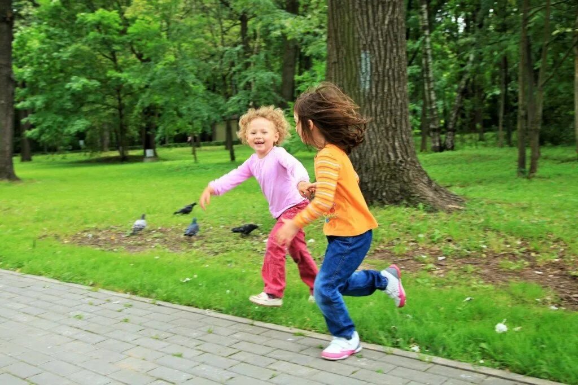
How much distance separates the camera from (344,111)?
3.76 metres

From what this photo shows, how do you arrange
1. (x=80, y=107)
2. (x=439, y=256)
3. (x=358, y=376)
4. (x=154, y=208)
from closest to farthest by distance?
(x=358, y=376), (x=439, y=256), (x=154, y=208), (x=80, y=107)

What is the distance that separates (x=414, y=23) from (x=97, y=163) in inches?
817

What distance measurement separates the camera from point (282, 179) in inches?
189

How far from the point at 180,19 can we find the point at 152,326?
2287 centimetres

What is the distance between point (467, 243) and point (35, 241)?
649 centimetres

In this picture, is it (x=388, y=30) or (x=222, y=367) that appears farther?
(x=388, y=30)

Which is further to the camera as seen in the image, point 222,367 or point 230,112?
point 230,112

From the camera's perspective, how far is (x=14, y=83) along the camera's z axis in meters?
19.8

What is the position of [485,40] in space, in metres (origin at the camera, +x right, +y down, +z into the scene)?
(6.69, -5.17, 18.27)

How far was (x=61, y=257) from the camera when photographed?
23.9 ft

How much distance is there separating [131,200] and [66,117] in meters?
17.1

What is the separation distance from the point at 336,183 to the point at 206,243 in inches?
188

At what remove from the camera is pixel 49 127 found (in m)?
27.6

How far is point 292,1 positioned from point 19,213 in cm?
1573

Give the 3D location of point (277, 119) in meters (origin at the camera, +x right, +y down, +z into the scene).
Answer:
(-0.11, -0.67, 4.96)

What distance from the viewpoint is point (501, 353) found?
3.63 m

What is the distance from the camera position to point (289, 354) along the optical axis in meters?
3.88

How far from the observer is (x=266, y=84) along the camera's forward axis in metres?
21.8

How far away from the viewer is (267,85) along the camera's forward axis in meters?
21.9

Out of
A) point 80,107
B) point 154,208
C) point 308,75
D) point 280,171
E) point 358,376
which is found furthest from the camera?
point 80,107

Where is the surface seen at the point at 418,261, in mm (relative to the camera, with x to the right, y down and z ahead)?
(1547, 826, 6398)

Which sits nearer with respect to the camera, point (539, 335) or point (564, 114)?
point (539, 335)
